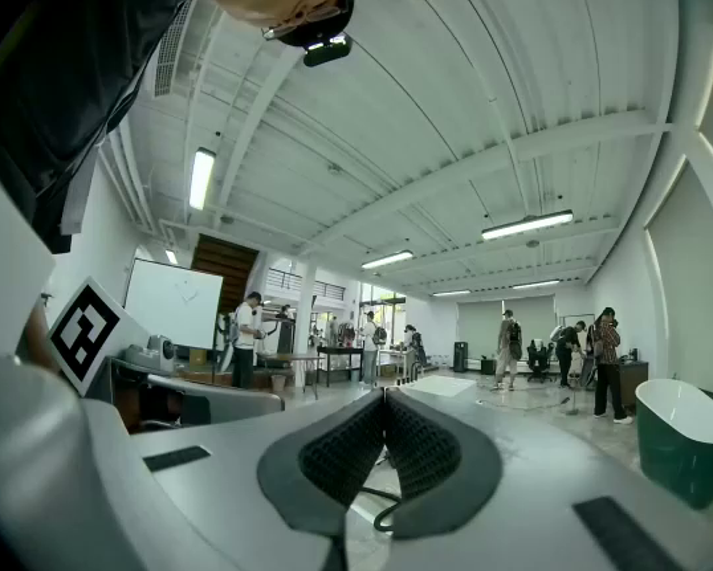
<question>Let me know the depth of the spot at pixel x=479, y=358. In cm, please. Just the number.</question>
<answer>520</answer>
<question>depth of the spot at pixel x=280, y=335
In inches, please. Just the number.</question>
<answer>166</answer>
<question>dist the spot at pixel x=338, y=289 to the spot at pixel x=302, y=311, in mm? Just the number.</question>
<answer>1752</answer>
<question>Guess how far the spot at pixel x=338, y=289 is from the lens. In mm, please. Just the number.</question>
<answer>5869</answer>
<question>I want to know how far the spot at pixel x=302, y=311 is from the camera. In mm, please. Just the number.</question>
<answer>4302</answer>
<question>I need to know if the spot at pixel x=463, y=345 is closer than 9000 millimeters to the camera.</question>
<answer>yes</answer>
